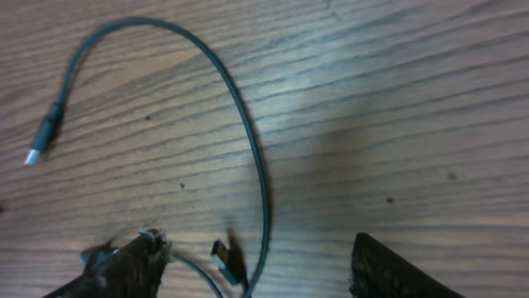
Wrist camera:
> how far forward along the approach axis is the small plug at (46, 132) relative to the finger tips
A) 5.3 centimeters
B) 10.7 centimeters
B)
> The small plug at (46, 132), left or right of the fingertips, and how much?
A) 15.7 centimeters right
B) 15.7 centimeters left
B)
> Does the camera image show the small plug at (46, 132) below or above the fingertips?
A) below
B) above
B)
